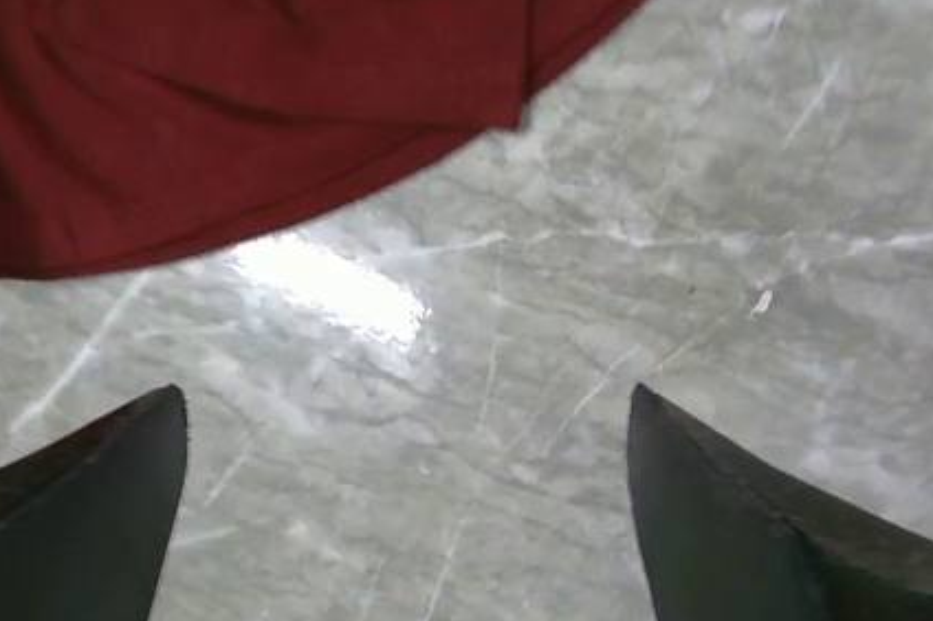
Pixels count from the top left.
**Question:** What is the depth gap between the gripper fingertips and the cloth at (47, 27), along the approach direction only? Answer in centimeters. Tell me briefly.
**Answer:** About 20.1 cm along the axis.

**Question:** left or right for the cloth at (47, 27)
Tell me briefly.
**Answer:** My answer: left.

